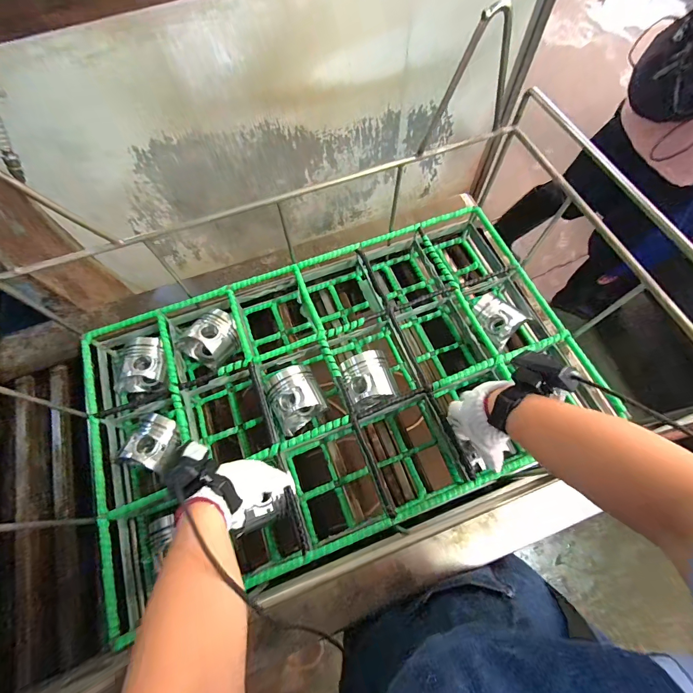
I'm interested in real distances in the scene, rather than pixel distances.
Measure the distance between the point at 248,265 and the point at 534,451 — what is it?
2.090ft

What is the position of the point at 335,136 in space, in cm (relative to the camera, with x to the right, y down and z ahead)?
(-3.3, -65.3, 107.5)

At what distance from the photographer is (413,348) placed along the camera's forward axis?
2.296 ft

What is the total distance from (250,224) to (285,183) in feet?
0.65

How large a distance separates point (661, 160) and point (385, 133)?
0.74 metres

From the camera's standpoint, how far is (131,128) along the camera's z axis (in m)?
0.86

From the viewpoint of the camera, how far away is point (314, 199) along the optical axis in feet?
4.16

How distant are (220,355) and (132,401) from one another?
204 millimetres

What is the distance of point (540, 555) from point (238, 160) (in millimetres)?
1597

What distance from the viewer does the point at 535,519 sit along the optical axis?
1.697ft

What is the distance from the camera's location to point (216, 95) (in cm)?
86.5

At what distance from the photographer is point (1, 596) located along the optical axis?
34.6 centimetres

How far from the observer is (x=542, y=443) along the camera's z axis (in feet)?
1.14

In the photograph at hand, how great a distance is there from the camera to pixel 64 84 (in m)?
0.74

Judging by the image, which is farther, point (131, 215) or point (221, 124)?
point (131, 215)

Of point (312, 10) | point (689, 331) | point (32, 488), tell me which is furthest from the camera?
point (312, 10)

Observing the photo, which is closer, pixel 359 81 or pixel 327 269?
pixel 327 269

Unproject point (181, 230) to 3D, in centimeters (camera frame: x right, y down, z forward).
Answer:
(-55.6, -39.1, 116.4)

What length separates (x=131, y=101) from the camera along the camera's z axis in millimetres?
816

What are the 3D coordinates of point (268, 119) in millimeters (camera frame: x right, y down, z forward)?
(-218, -633, 963)

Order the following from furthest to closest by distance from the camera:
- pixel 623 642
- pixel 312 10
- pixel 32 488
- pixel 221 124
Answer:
pixel 623 642, pixel 221 124, pixel 312 10, pixel 32 488

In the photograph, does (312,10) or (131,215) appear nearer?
(312,10)

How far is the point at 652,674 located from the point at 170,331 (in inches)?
27.87
